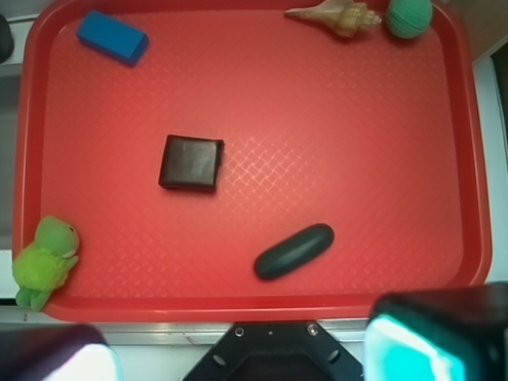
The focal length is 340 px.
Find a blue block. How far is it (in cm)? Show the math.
Position in the image: (112, 36)
Edges: (104, 54), (120, 22)
Size in the image = sqrt((120 - 104)^2 + (54 - 22)^2) = 36 px
True size ≈ 3.3 cm
Depth = focal length * true size / size in the image = 340 * 3.3 / 36 = 31.2 cm
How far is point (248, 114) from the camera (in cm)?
30.2
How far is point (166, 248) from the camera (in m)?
0.291
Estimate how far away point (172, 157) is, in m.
0.272
